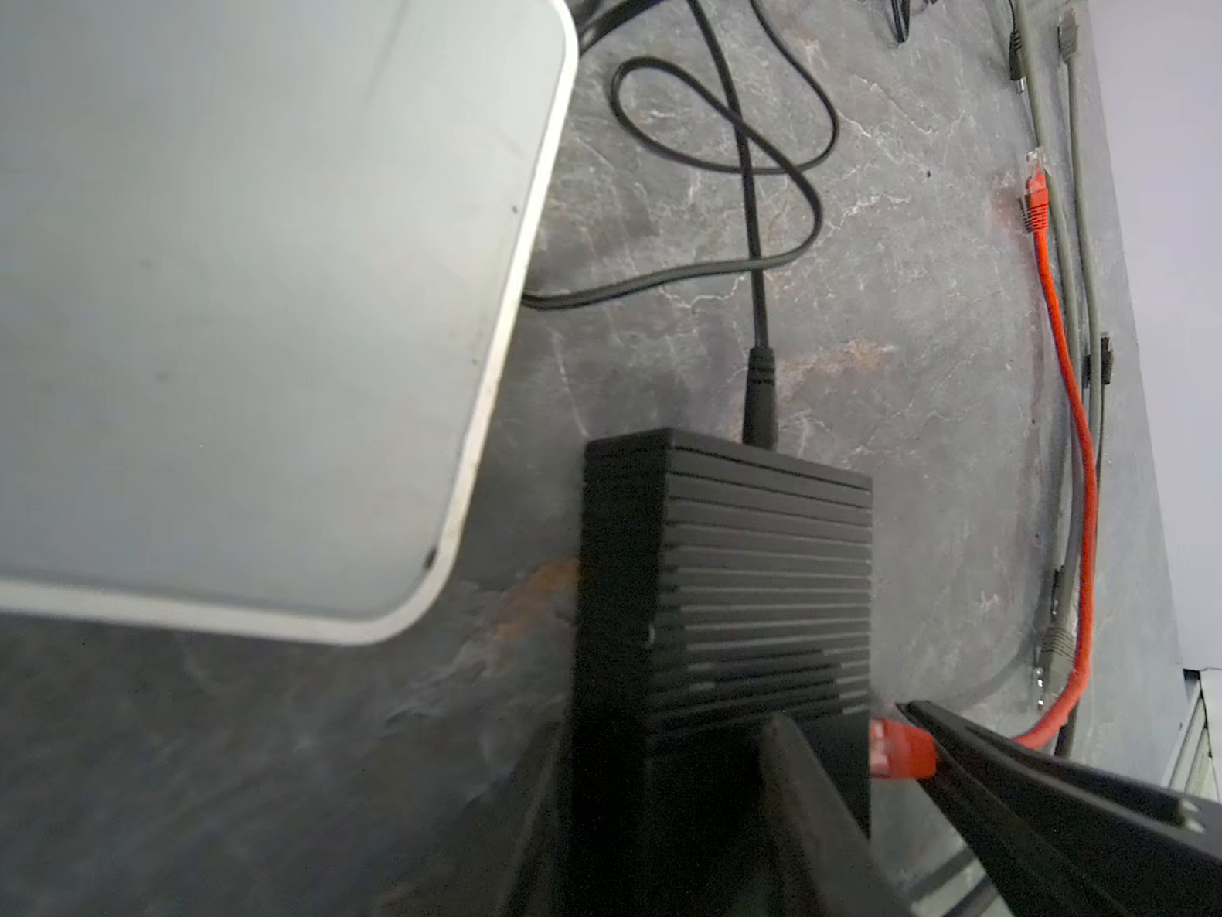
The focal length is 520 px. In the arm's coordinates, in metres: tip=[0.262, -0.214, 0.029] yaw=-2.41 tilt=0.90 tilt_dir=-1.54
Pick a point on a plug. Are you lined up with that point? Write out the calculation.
Plug: pixel (902, 751)
Going straight down, the gripper lands at: (649, 758)
Gap right in the image ≈ 0.082 m
Gap up in the image ≈ -0.015 m
Image right, in the arm's axes = (cos(yaw), sin(yaw)) = (cos(-2.41), sin(-2.41)) = (-0.744, -0.668)
Image up, in the arm's axes = (-sin(yaw), cos(yaw)) = (0.668, -0.744)
Move = gap right · image right + gap up · image up = 0.082 · (-0.744, -0.668) + (-0.015) · (0.668, -0.744) = (-0.071, -0.044) m
New position = tip + move = (0.262, -0.214) + (-0.071, -0.044) = (0.191, -0.258) m
Length of the move = √((-0.071)² + (-0.044)²) = 0.084 m
Lined up (within 0.02 m)? 0.084 ≥ 0.02, so no
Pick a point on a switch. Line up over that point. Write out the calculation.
Switch: pixel (723, 578)
Going straight down, the gripper lands at: (649, 758)
Gap right in the image ≈ 0.007 m
Gap up in the image ≈ 0.030 m
Image right, in the arm's axes = (cos(yaw), sin(yaw)) = (cos(-2.41), sin(-2.41)) = (-0.744, -0.668)
Image up, in the arm's axes = (-sin(yaw), cos(yaw)) = (0.668, -0.744)
Move = gap right · image right + gap up · image up = 0.007 · (-0.744, -0.668) + 0.030 · (0.668, -0.744) = (0.015, -0.027) m
New position = tip + move = (0.262, -0.214) + (0.015, -0.027) = (0.277, -0.241) m
Length of the move = √(0.015² + (-0.027)²) = 0.031 m
Lined up before moving (within 0.02 m)? 0.031 ≥ 0.02, so no
